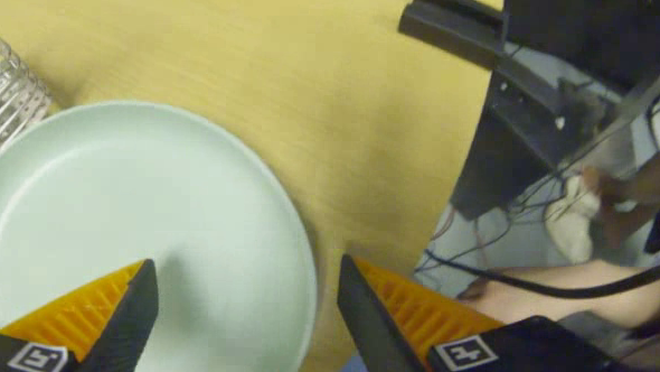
### Give me the range from the camera to the surface at (313, 350). I need it in centimeters. A rough figure will do. Answer in a sentence.
From where the picture was taken, the surface at (313, 350) is about 16 centimeters away.

### Estimate how far from the lens the surface at (102, 368) is. I need it in centimeters. A rough figure will do. Answer in a sentence.
The image puts the surface at (102, 368) at a depth of 7 centimeters.

### How much further from the camera does the surface at (426, 61) appear to be than the surface at (285, 298)? I need it in centimeters. A rough figure will do. Answer in a sentence.
The surface at (426, 61) sits deeper in the scene than the surface at (285, 298), by 7 centimeters.

### So how far is the surface at (273, 349) from the surface at (313, 350)? I need it in centimeters. A rough figure will do. Answer in a sentence.
The real-world distance between the surface at (273, 349) and the surface at (313, 350) is approximately 2 centimeters.

### depth of the surface at (273, 349)
I need it in centimeters. A rough figure will do. Answer in a sentence.
The surface at (273, 349) appears at a camera distance of 16 centimeters.

